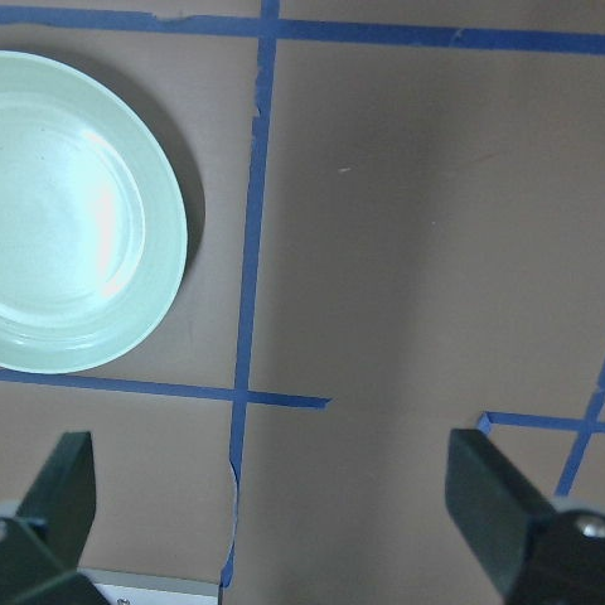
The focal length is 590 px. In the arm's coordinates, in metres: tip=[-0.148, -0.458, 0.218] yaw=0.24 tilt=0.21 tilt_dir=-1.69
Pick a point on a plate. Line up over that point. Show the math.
Plate: at (25, 211)
Spot straight below the gripper: (279, 221)
Offset right in the image ≈ -0.158 m
Offset up in the image ≈ 0.008 m
Image right, in the arm's axes = (cos(yaw), sin(yaw)) = (cos(0.24), sin(0.24)) = (0.971, 0.238)
Image up, in the arm's axes = (-sin(yaw), cos(yaw)) = (-0.238, 0.971)
Move = offset right · image right + offset up · image up = -0.158 · (0.971, 0.238) + 0.008 · (-0.238, 0.971) = (-0.155, -0.030) m
New position = tip + move = (-0.148, -0.458) + (-0.155, -0.030) = (-0.303, -0.488) m
Distance to move = √((-0.155)² + (-0.030)²) = 0.158 m
Lined up before the move (within 0.02 m)? 0.158 ≥ 0.02, so no
